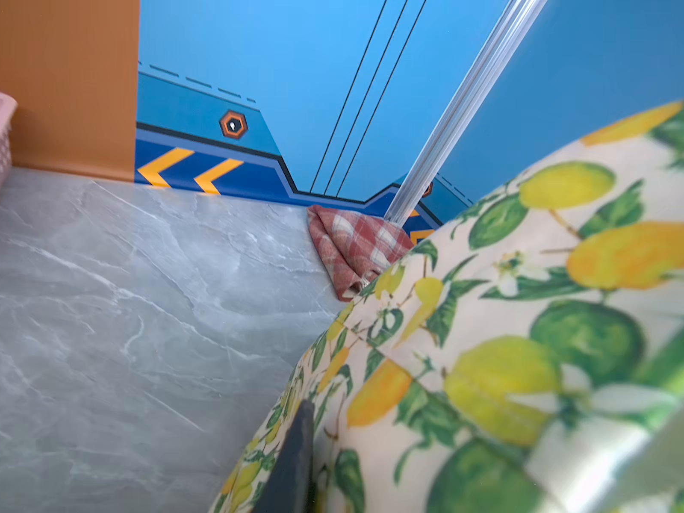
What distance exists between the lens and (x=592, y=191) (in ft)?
0.223

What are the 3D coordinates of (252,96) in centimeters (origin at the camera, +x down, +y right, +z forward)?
(-24.3, -14.7, 45.8)

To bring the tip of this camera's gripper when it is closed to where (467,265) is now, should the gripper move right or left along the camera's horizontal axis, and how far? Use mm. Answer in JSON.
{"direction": "right", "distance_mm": 40}

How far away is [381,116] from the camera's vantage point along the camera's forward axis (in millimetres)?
592

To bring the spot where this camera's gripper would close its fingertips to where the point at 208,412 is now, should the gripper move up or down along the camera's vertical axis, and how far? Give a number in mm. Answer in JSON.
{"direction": "down", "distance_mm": 84}

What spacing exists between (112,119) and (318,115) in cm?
32.0

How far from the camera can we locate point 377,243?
553mm

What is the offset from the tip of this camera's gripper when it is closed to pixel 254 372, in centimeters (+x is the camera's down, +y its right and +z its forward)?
(6.7, -9.0, 21.1)

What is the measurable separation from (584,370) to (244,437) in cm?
28.1

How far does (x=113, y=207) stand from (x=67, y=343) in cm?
19.8

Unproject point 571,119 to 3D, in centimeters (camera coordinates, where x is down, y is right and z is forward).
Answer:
(-22.2, 39.5, 50.5)

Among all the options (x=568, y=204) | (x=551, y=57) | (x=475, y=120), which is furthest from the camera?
(x=475, y=120)

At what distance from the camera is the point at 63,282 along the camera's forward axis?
28.1 cm

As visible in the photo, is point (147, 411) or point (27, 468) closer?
point (27, 468)

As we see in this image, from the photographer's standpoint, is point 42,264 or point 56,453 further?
point 42,264

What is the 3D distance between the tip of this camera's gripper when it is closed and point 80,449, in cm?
23.4

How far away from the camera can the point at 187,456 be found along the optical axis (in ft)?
0.761

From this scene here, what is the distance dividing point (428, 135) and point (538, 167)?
662 mm

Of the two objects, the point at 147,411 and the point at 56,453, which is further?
the point at 147,411

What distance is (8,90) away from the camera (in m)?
0.328

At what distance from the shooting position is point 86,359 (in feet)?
0.807

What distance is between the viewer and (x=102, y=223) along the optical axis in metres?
0.350

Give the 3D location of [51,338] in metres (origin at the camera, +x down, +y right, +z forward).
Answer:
(0.067, -0.255, 0.244)

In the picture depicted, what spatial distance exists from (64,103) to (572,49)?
2.587 feet

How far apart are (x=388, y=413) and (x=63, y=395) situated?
0.940 ft

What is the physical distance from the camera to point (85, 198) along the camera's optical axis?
1.204ft

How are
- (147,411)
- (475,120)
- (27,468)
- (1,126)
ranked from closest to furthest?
1. (27,468)
2. (147,411)
3. (1,126)
4. (475,120)
